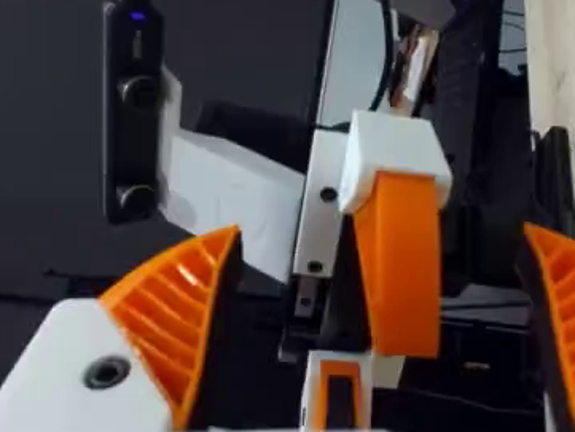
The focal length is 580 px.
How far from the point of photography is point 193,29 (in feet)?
8.36

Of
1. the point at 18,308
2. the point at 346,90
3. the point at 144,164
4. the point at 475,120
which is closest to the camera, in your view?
the point at 144,164

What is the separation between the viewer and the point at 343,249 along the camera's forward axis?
0.27 meters

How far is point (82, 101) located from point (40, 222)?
525mm

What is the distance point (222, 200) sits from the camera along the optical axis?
1.051ft

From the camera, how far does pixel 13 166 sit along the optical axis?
2.40m

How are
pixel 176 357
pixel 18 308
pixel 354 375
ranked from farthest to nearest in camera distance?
pixel 18 308
pixel 354 375
pixel 176 357

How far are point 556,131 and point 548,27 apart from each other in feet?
0.43

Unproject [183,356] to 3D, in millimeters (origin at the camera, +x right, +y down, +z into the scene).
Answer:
(-22, 30, 128)

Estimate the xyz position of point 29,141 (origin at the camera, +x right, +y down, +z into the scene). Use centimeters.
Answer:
(-100.2, -29.6, 243.5)

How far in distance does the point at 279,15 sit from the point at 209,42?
1.083 feet

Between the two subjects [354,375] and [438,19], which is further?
[438,19]

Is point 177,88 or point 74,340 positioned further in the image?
point 177,88

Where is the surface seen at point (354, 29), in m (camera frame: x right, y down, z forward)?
(0.296, -0.825, 2.542)

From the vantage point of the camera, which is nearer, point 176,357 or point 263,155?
point 176,357

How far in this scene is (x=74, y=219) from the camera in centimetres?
233.4

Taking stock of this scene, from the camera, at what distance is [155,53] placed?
31.2 cm

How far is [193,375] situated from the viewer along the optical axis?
123 millimetres

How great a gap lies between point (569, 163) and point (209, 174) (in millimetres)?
283

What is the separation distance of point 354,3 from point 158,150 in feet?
8.09

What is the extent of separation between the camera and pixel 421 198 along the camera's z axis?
0.629 ft

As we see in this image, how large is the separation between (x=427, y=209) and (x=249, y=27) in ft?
8.21

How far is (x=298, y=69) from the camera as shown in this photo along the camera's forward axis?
97.34 inches
